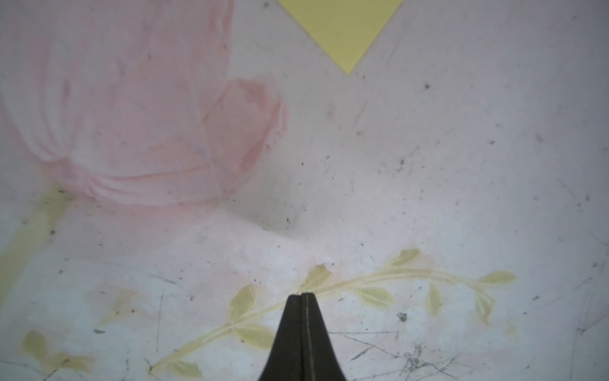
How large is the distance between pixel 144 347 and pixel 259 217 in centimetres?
10.6

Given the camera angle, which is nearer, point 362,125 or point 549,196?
point 362,125

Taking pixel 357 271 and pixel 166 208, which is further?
pixel 357 271

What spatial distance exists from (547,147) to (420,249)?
0.294ft

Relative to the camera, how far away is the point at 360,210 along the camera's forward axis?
0.120 meters

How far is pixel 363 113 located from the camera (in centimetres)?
10.5

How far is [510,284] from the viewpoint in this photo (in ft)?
0.495

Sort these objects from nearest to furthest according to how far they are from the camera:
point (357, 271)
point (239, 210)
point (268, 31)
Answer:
point (268, 31), point (239, 210), point (357, 271)

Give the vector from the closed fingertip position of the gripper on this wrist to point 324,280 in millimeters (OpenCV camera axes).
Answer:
(14, 4, 35)

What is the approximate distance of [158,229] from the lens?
4.31 inches

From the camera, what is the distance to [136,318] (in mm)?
123

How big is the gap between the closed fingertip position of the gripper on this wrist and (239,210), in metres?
0.053

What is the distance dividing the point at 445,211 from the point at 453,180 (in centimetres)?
1.8

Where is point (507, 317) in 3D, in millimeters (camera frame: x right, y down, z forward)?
(156, 93, 161)

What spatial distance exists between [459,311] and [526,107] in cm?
12.9

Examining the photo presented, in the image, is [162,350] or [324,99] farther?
[162,350]

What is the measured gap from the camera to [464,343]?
0.535 ft

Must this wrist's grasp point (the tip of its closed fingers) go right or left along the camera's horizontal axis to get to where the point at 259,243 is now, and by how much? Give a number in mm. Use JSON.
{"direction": "left", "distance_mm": 23}

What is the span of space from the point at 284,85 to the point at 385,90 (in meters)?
0.049

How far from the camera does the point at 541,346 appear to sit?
175 millimetres

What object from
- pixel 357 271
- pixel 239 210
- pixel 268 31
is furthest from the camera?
pixel 357 271

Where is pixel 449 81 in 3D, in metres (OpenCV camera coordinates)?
(0.074, -0.048, 0.106)

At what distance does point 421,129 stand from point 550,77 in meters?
0.072

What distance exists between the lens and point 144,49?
0.087 m

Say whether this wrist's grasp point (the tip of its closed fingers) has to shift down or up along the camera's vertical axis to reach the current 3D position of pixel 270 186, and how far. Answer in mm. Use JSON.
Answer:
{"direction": "up", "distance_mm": 50}

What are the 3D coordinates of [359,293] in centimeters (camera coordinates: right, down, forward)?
(3.8, 6.4, 13.7)

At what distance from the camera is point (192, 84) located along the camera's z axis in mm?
93
